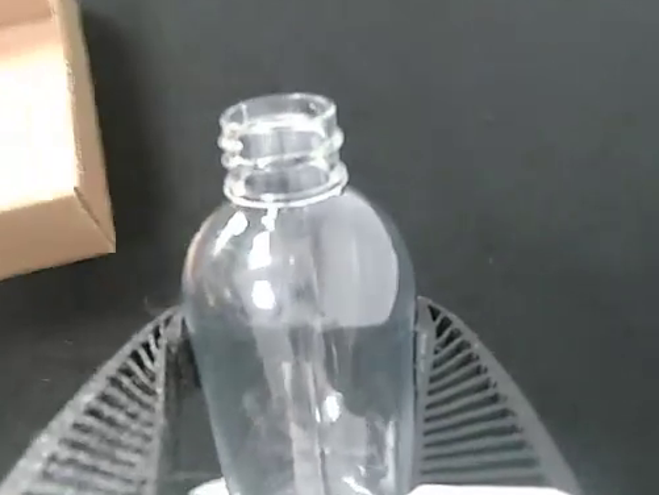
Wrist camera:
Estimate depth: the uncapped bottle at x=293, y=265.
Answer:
10.5cm
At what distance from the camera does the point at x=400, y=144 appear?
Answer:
27.5cm
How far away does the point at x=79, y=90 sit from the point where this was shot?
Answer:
26.0cm
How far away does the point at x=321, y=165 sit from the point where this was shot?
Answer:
10.4cm
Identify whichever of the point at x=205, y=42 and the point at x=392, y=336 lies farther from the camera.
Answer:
The point at x=205, y=42
